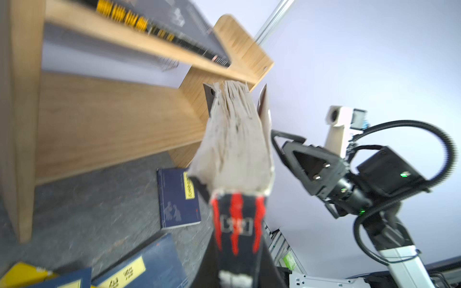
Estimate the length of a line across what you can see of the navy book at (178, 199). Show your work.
Physical size ≈ 18.4 cm
Edge pixels: (176, 168), (181, 226)
Size in the image = √((181 − 176)² + (226 − 168)²) = 58 px
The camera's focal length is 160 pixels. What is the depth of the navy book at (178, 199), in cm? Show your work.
Distance = focal length × physical size ÷ size in the image = 160 × 18.4 ÷ 58 = 50.8 cm
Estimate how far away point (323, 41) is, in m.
0.639
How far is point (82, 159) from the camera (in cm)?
25.4
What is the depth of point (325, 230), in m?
0.698
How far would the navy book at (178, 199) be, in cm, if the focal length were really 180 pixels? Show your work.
Distance = focal length × physical size ÷ size in the image = 180 × 18.4 ÷ 58 = 57.1 cm
